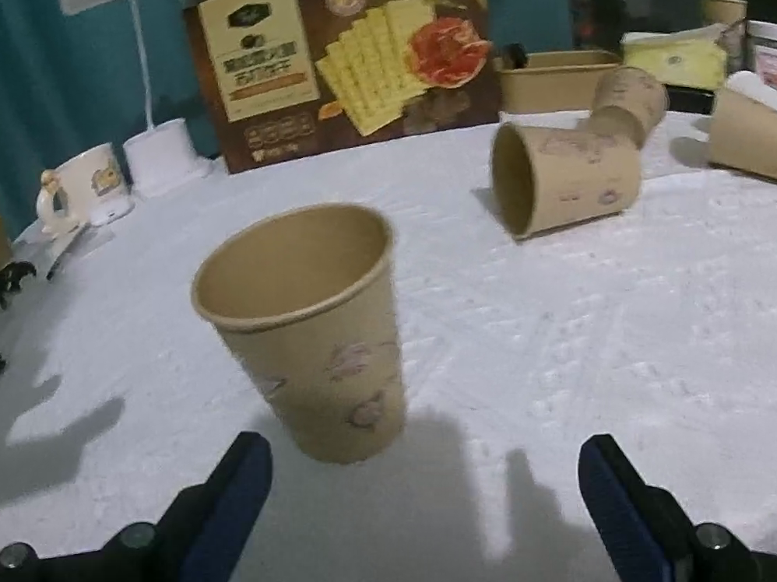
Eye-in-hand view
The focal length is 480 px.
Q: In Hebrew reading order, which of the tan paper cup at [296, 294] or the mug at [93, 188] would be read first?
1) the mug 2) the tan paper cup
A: 2) the tan paper cup
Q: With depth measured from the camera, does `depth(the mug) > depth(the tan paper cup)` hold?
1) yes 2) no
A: 1) yes
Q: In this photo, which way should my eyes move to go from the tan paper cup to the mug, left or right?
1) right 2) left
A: 2) left
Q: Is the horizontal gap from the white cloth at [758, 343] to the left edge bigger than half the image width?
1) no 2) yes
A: 2) yes
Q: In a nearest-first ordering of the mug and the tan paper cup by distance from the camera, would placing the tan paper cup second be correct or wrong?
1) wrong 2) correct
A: 1) wrong
